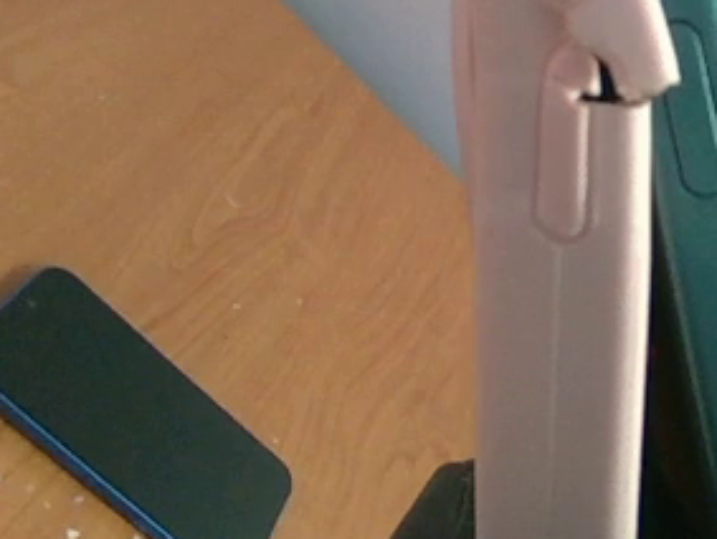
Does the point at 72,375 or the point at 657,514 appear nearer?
the point at 657,514

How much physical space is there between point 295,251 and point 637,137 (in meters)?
0.536

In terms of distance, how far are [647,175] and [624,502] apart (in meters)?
0.022

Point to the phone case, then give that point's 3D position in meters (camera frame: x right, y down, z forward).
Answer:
(533, 183), at (0.011, -0.005, 0.059)

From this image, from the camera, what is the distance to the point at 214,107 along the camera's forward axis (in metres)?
0.621

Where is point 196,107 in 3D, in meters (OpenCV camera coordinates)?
(-0.095, -0.098, 0.608)

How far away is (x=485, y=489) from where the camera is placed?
67 millimetres

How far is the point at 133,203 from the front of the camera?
1.715 ft

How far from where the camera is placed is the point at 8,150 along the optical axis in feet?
1.592

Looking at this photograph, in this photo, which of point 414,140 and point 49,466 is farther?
point 414,140

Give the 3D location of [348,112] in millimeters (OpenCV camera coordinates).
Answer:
(-7, -117, 739)

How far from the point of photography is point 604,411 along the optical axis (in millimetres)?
62

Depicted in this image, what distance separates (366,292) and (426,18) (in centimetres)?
27.8

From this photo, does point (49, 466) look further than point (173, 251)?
No

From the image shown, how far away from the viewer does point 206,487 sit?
0.440 meters

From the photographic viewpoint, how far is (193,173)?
22.47 inches

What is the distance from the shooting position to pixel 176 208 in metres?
0.543

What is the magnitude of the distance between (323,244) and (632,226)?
0.560 meters
